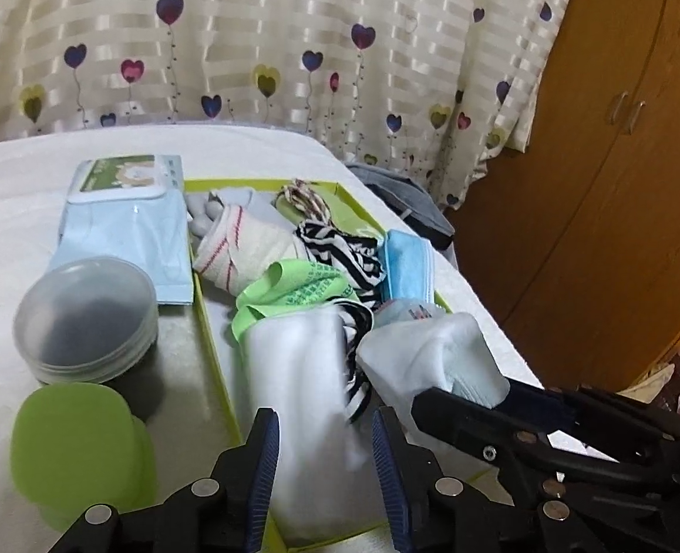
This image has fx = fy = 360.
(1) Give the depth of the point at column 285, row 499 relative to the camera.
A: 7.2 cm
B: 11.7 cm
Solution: B
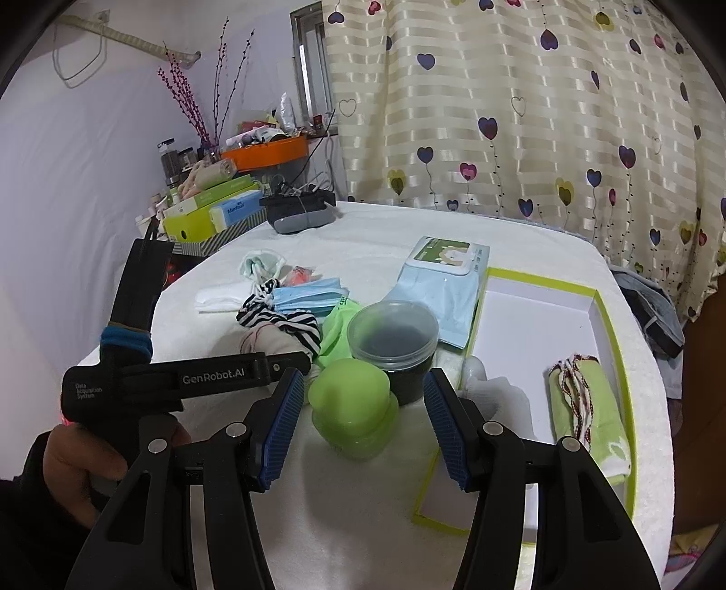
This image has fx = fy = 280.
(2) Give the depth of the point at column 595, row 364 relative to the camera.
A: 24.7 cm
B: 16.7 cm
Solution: B
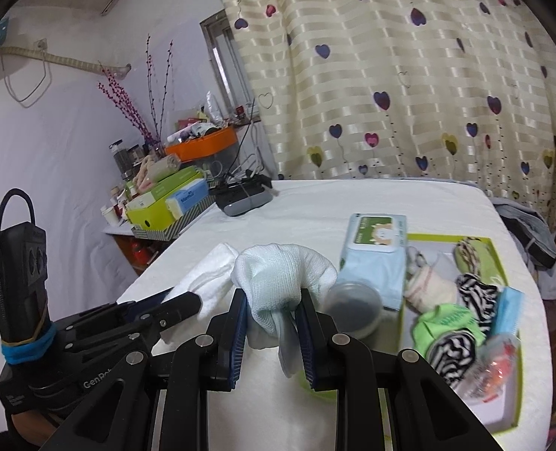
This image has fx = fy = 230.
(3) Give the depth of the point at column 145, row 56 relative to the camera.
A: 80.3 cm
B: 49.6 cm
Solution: A
